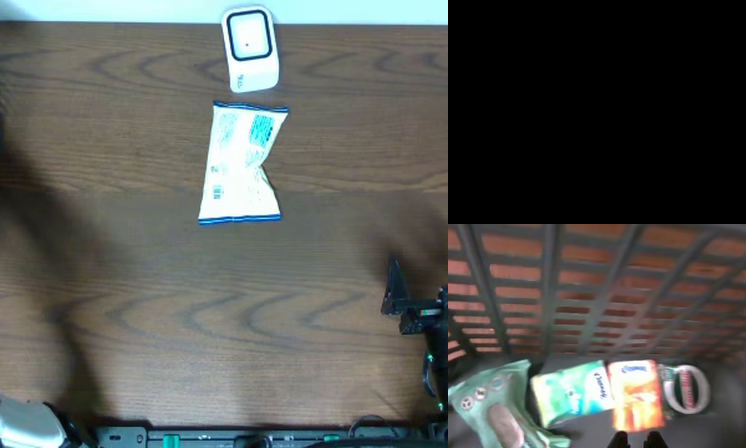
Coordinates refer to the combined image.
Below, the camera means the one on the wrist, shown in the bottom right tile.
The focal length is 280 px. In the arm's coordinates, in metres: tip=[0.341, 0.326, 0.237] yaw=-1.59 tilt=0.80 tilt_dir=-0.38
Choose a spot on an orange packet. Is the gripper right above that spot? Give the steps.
Orange packet: at (637, 393)
Where the gripper would land: (562, 434)
Offset right in the image ≈ 0.070 m
Offset up in the image ≈ 0.042 m
Image right, in the arm's axes = (cos(yaw), sin(yaw)) = (cos(-1.59), sin(-1.59)) = (-0.019, -1.000)
Image up, in the arm's axes = (-sin(yaw), cos(yaw)) = (1.000, -0.019)
Move = offset right × image right + offset up × image up = 0.070 × (-0.019, -1.000) + 0.042 × (1.000, -0.019) = (0.041, -0.071) m
Goal = tip + move = (0.341, 0.326) + (0.041, -0.071) = (0.382, 0.255) m
Length of the move = √(0.041² + (-0.071)²) = 0.082 m
Lined up (within 0.02 m)? 0.082 ≥ 0.02, so no
